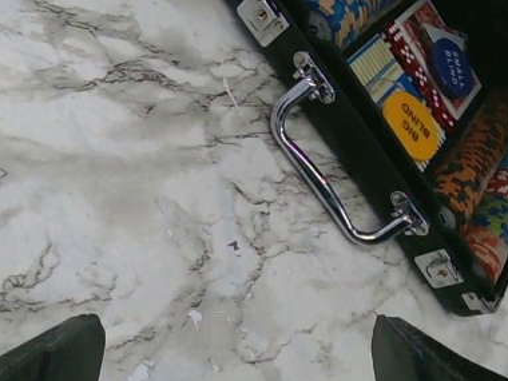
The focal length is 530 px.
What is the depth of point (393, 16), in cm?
38.3
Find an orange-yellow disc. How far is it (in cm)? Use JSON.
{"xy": [411, 122], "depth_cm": 34.2}
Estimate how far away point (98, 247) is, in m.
0.240
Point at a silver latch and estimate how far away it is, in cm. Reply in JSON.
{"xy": [265, 23], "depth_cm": 30.2}
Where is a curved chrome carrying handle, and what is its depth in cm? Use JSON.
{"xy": [313, 86], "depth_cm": 30.6}
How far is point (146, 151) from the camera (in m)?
0.267
